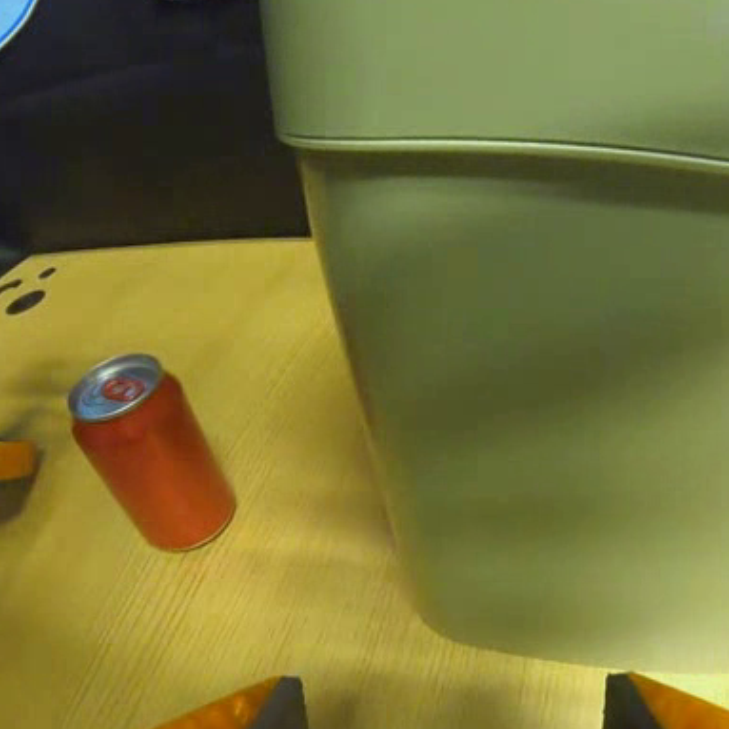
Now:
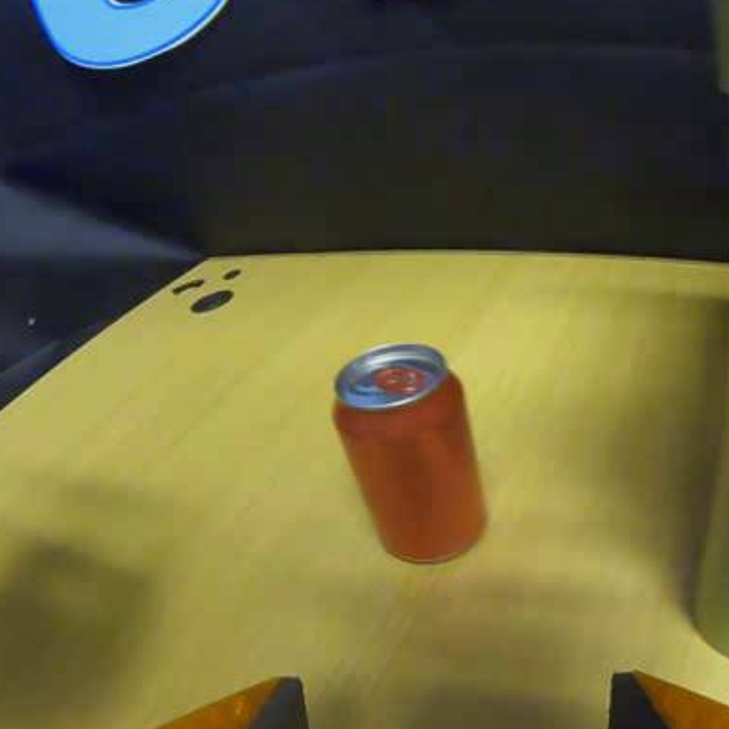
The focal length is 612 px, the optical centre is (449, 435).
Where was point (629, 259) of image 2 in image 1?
hidden
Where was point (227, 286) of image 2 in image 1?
[41, 285]
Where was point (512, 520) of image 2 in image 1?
[260, 507]
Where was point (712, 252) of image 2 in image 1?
hidden
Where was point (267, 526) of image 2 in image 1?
[55, 524]
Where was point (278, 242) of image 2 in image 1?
[91, 239]
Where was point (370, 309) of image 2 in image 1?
[164, 302]
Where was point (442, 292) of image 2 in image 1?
[231, 281]
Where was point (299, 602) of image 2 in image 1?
[81, 593]
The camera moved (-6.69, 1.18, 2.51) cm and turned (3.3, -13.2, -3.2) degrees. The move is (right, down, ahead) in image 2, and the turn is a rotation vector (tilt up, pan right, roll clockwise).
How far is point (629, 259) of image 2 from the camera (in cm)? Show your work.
In image 1: hidden, so can't triangulate
Depth ≈ 54.7 cm
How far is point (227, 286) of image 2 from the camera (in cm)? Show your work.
In image 1: (41, 285)
Lens distortion: too large to triangulate
Depth ≈ 69.2 cm
